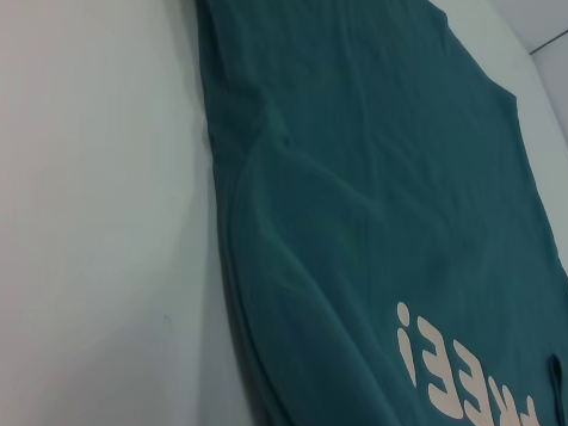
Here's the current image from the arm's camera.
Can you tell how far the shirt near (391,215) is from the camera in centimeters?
43.7 cm
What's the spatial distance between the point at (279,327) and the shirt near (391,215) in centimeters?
18.1 cm
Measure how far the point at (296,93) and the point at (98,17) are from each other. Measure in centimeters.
14.0 cm
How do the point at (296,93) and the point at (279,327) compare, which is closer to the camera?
the point at (279,327)
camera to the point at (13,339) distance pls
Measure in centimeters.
19.7 cm
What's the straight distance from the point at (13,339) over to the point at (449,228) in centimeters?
36.5 cm
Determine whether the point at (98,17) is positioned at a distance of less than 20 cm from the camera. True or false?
false
